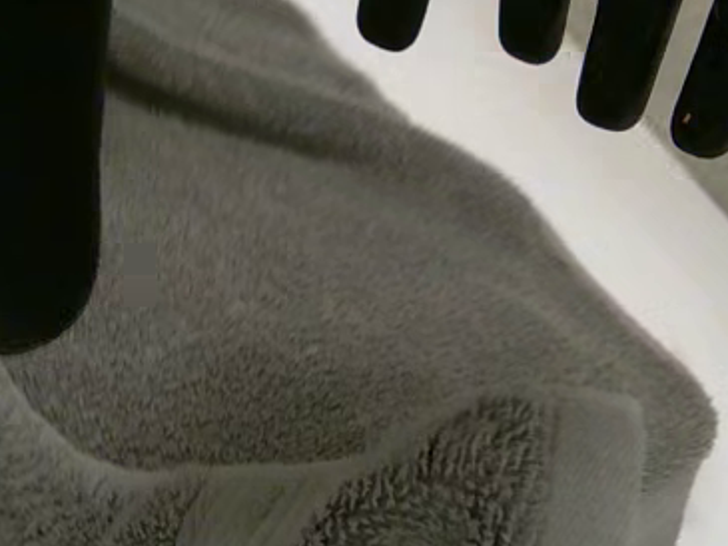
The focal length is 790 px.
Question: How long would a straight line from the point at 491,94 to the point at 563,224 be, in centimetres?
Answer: It comes to 14.4cm.

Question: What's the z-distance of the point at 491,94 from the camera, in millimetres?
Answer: Its depth is about 594mm.

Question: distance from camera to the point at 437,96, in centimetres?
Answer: About 54.4cm from the camera.

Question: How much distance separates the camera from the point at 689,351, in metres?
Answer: About 0.466m from the camera.

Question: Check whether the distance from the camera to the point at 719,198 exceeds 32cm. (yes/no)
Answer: yes

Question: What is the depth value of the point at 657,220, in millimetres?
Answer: Close to 584mm.

